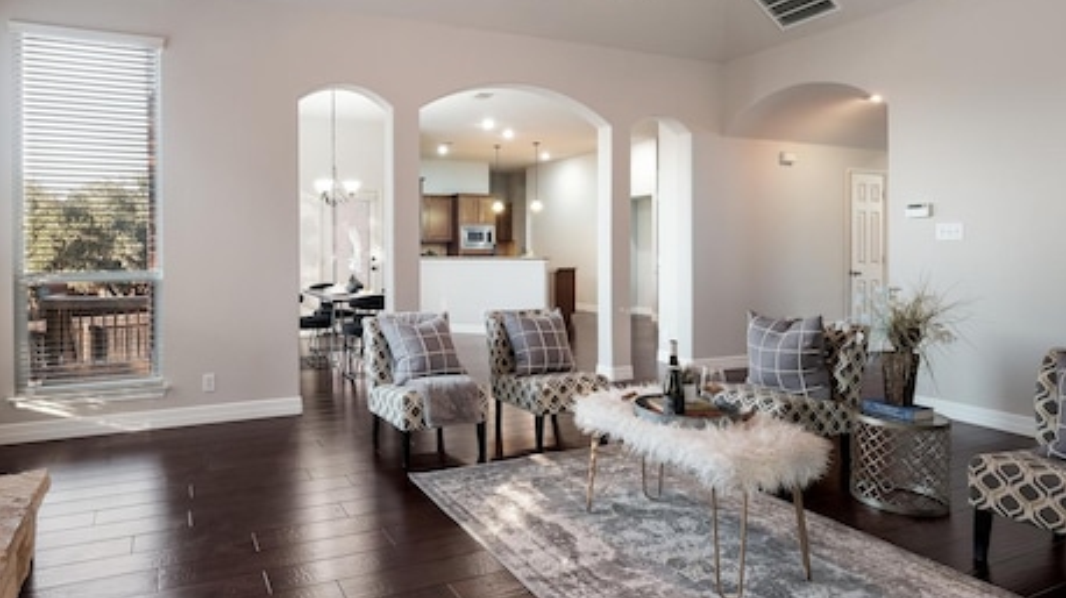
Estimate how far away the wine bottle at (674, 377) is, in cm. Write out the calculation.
Opposite edges: (671, 339), (676, 415)
True span ≈ 34.1 cm
Span in pixels = √((676 − 671)² + (415 − 339)²) = 76 px
Focal length ≈ 650 px
Depth = focal length × true span ÷ span in pixels = 650 × 34.1 ÷ 76 = 291.6 cm
